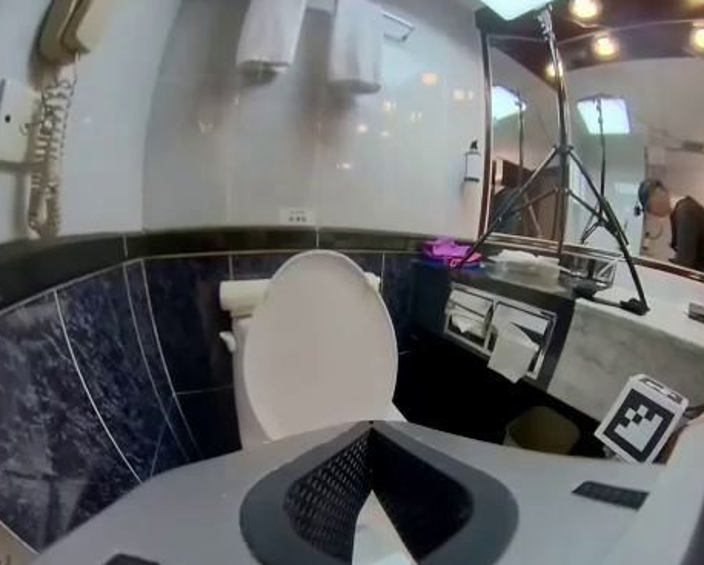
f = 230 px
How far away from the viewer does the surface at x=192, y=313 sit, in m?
0.568 metres or so.
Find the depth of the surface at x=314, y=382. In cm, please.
Maybe 48.0 centimetres.
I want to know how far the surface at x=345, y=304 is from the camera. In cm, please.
It's about 51.9 centimetres away.
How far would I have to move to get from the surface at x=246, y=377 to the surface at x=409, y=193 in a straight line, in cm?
Roughly 72.0 centimetres in a straight line.
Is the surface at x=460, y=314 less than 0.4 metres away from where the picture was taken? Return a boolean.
False
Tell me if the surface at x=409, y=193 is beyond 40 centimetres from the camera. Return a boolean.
True
